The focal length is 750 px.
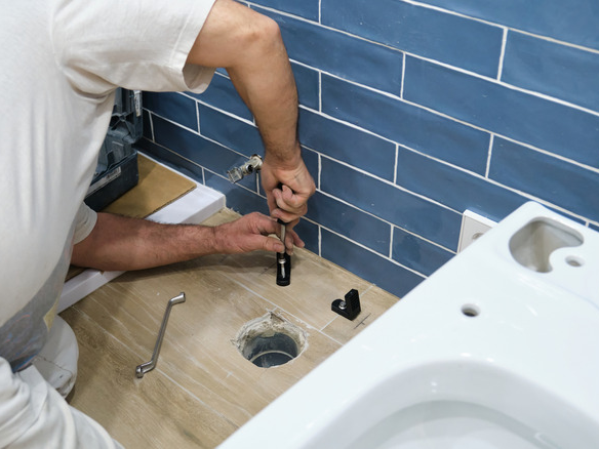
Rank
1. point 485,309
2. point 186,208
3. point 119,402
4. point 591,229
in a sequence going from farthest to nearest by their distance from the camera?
point 186,208 → point 119,402 → point 591,229 → point 485,309

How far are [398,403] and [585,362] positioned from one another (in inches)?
7.5

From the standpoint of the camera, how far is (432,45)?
1050mm

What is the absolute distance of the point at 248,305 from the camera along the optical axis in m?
1.39

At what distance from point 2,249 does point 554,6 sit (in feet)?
2.36

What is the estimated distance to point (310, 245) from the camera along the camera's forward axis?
1.49 metres

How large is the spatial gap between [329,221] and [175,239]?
0.29 m

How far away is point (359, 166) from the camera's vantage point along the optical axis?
50.4 inches

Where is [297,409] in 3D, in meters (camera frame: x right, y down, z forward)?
(0.00, 0.18, 0.72)

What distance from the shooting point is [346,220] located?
1382 mm

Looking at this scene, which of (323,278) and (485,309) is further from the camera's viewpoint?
(323,278)

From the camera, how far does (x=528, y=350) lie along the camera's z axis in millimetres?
776

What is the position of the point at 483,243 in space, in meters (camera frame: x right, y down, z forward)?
(0.22, 0.02, 0.90)

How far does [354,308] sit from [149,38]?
2.05 feet

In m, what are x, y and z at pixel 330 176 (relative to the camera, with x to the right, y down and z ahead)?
(0.06, -0.08, 1.34)

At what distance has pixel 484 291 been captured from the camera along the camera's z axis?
83 cm

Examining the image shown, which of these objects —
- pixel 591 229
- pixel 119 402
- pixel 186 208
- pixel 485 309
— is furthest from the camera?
pixel 186 208

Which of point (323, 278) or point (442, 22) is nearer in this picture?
point (442, 22)

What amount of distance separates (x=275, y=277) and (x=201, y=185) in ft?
1.07

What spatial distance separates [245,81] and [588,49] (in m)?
0.45

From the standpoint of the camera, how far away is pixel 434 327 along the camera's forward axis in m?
0.80

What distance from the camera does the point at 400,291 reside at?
1.39 m

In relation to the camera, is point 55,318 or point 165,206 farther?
point 165,206
